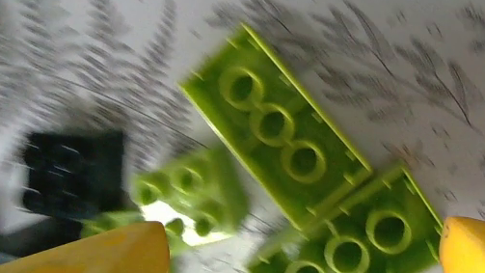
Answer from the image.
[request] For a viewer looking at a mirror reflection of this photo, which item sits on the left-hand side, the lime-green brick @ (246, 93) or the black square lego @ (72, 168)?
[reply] the lime-green brick
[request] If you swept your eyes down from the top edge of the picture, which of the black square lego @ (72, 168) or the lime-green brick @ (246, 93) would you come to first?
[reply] the lime-green brick
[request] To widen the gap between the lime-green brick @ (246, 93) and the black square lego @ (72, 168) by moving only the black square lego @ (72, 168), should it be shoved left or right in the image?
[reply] left
